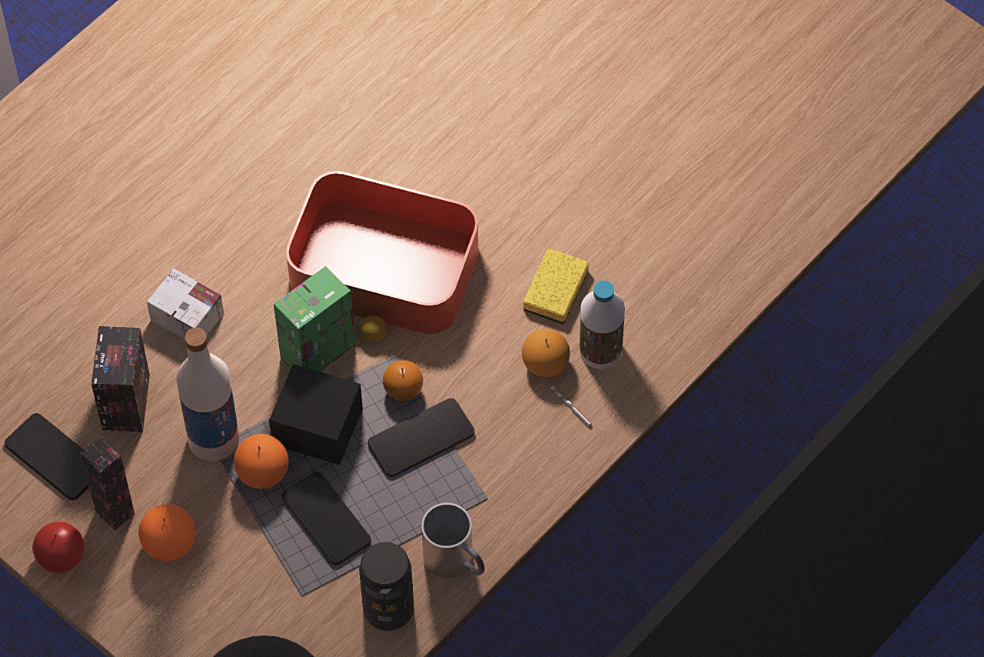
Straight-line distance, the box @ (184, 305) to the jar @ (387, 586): 0.60 metres.
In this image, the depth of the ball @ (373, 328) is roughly 4.59 metres.
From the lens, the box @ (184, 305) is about 4.59 metres away.
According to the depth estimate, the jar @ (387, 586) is 4.26 metres from the camera.
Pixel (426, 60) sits 4.88 metres from the camera.
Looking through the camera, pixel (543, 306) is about 4.62 metres away.
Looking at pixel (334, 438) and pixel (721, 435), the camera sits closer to pixel (334, 438).
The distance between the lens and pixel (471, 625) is 5.20 metres.
